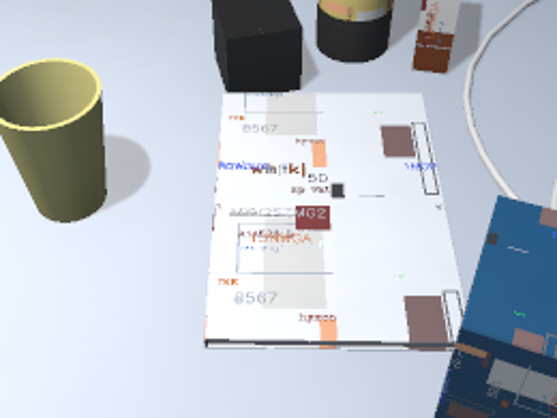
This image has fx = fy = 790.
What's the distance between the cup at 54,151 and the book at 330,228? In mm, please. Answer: I get 177 mm.
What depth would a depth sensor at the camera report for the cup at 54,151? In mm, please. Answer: Around 458 mm.
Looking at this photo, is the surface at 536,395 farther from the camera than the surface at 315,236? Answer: no
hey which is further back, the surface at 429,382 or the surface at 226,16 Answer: the surface at 226,16
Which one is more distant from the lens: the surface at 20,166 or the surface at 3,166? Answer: the surface at 3,166
